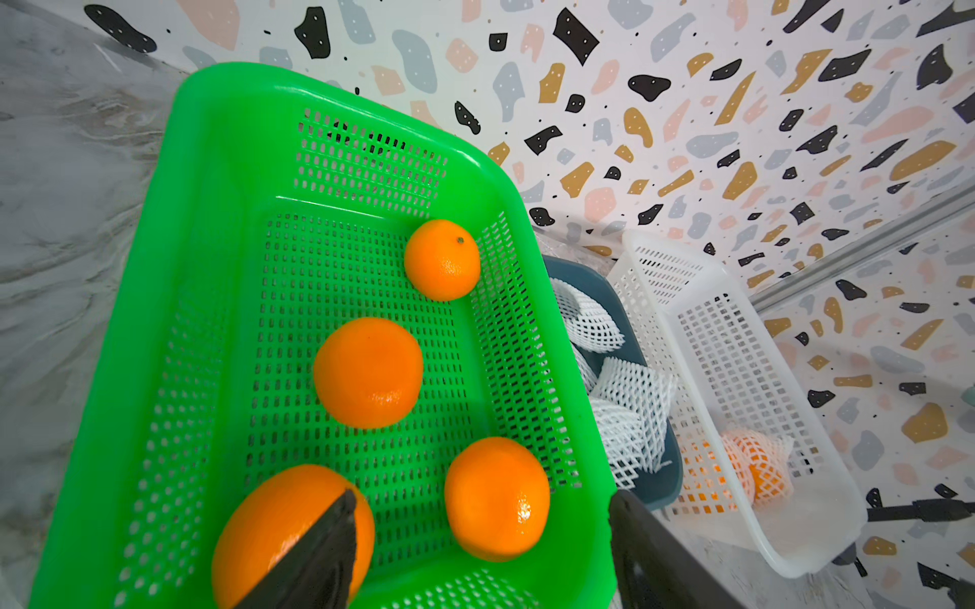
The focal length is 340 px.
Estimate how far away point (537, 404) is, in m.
0.268
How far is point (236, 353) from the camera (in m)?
0.237
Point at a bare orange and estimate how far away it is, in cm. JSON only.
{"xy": [367, 371], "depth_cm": 22.0}
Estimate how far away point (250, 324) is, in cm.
25.0
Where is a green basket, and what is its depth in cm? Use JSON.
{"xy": [299, 180], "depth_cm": 29.8}
